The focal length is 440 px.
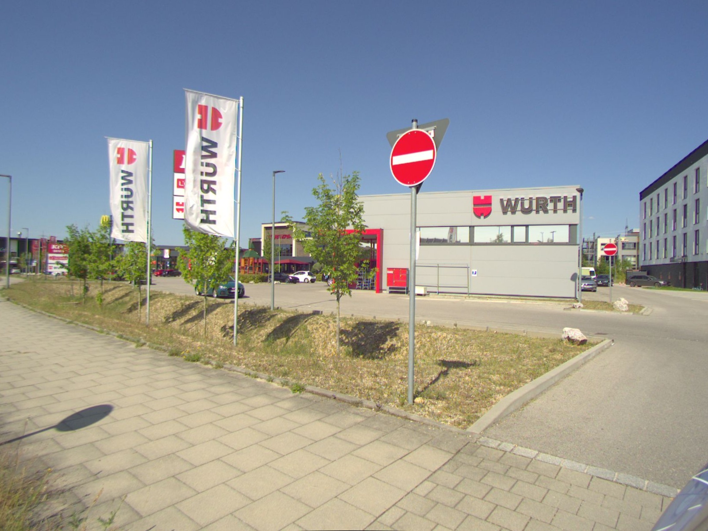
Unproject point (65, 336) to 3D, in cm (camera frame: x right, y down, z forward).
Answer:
(-567, 134, 865)

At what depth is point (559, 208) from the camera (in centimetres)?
2636

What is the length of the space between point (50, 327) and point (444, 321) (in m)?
11.1

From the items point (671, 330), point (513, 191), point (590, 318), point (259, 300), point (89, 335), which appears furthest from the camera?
point (513, 191)

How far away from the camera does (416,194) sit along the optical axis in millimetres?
29805

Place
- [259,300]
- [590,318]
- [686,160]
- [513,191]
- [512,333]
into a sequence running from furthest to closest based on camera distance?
[686,160] > [513,191] > [259,300] > [590,318] > [512,333]

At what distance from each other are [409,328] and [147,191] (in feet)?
39.1

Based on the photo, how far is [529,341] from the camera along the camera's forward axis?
10.1 meters

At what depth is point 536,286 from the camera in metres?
26.8

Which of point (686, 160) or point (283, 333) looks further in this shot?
point (686, 160)

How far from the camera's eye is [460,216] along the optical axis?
28.6 metres

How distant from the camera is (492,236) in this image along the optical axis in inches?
1102

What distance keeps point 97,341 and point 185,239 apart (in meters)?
8.31

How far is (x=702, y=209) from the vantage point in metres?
46.4

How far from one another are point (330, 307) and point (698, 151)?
48.3 metres

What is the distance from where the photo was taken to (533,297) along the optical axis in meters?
25.8

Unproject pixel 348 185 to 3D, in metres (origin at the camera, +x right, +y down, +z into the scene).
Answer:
(-0.12, -1.94, 11.06)

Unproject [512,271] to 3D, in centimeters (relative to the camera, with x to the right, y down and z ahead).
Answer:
(987, 32, 2736)

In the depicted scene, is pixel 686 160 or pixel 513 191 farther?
pixel 686 160

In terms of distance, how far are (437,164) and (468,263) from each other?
24663 millimetres

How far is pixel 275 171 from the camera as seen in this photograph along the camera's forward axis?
19439 millimetres

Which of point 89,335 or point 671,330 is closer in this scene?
point 89,335

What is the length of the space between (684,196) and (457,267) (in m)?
39.6
